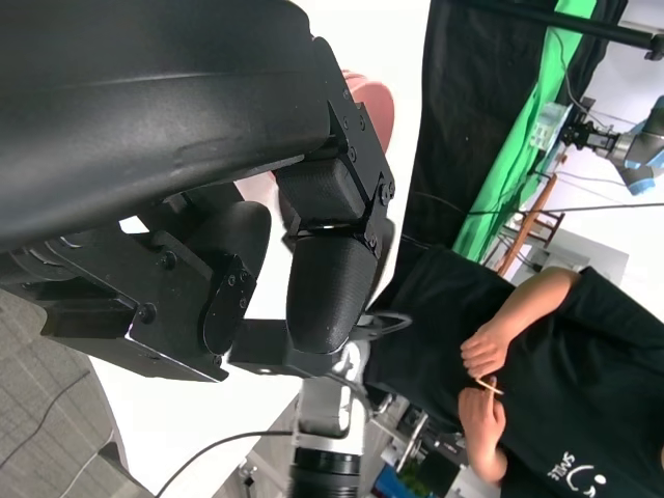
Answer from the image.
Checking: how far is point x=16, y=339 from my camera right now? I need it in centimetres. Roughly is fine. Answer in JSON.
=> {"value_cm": 88}
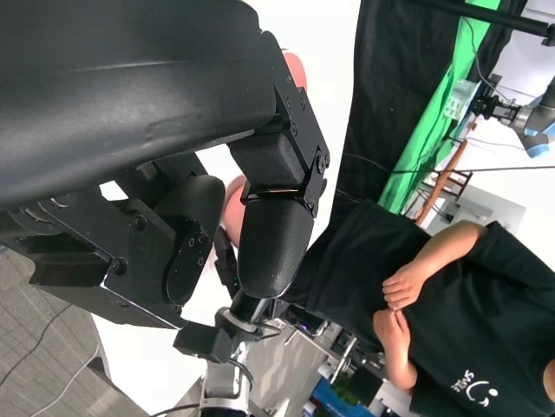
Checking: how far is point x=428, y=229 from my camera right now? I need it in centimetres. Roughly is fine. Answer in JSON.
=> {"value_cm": 153}
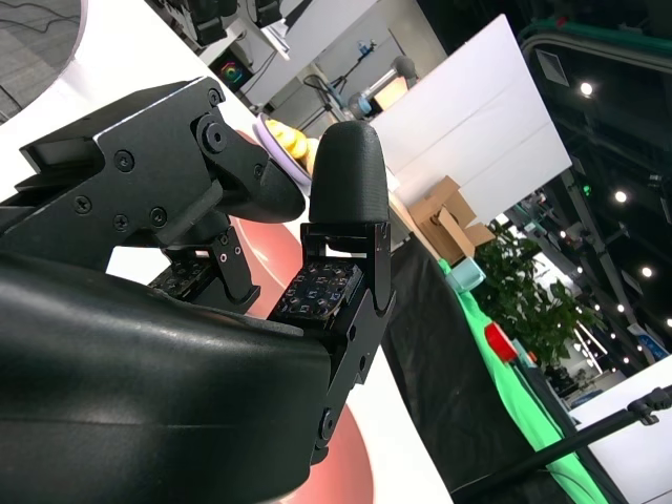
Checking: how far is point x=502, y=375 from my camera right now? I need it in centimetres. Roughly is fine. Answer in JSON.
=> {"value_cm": 90}
